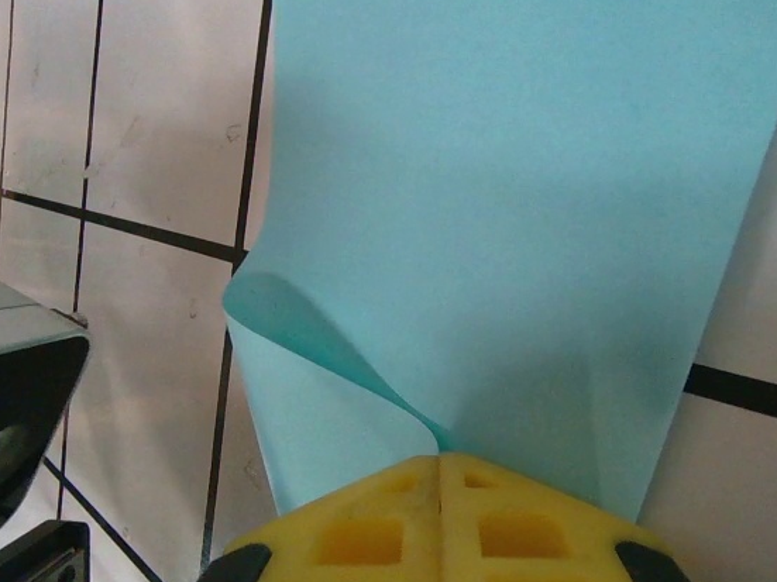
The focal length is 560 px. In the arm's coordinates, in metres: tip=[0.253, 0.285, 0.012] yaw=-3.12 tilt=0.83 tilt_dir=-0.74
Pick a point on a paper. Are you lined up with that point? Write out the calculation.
Paper: at (540, 176)
Spot straight below the gripper: (453, 480)
Error right in the picture ~ 0.019 m
Error up in the picture ~ 0.050 m
Picture right, in the arm's axes = (cos(yaw), sin(yaw)) = (cos(-3.12), sin(-3.12)) = (-1.000, -0.022)
Picture up, in the arm's axes = (-sin(yaw), cos(yaw)) = (0.022, -1.000)
Move = error right * picture right + error up * picture up = 0.019 * (-1.000, -0.022) + 0.050 * (0.022, -1.000) = (-0.018, -0.050) m
New position = tip + move = (0.253, 0.285) + (-0.018, -0.050) = (0.235, 0.235) m
Length of the move = sqrt((-0.018)**2 + (-0.050)**2) = 0.053 m
Lined up (within 0.02 m)? 0.053 >= 0.02, so no
